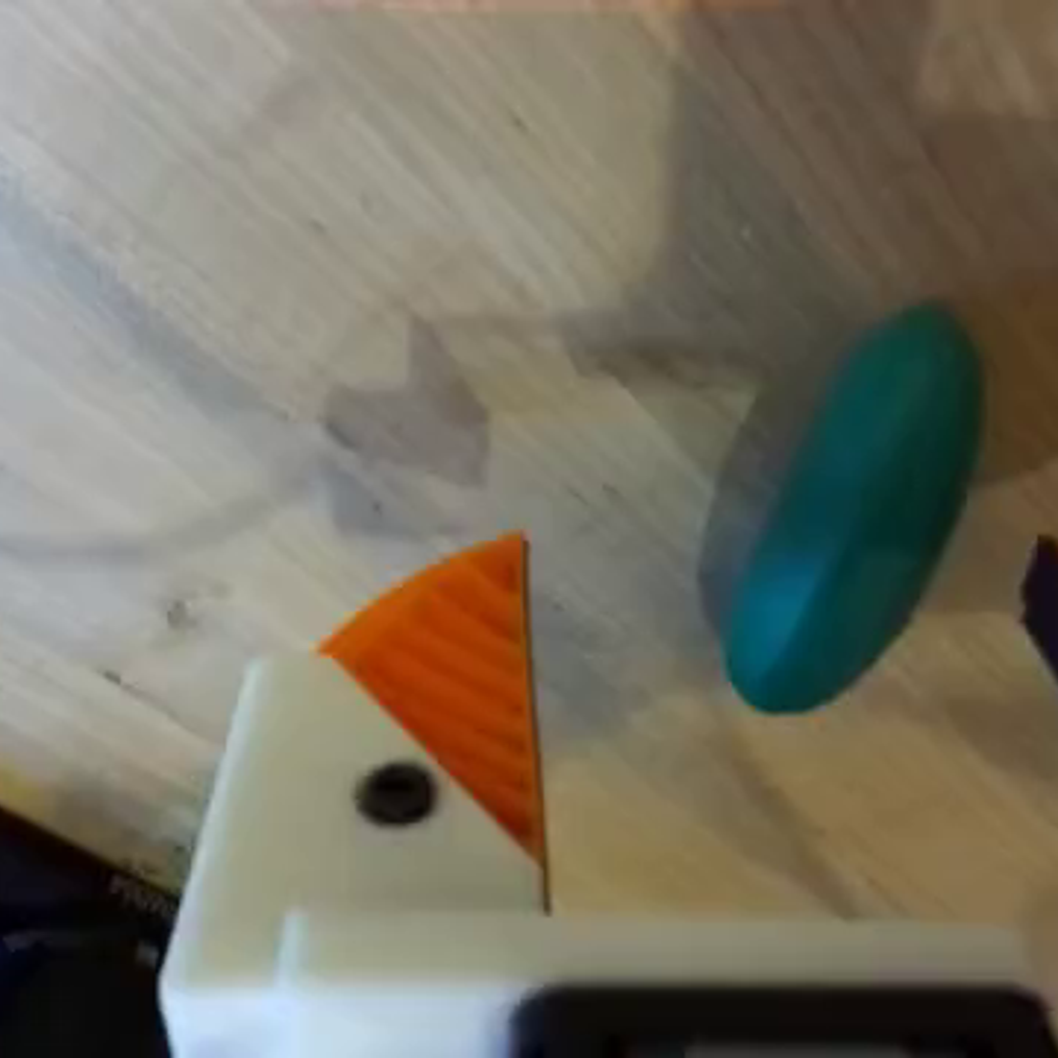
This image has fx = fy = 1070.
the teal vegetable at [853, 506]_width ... 3 centimetres
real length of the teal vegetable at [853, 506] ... 9 centimetres
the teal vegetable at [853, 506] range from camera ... 19 centimetres
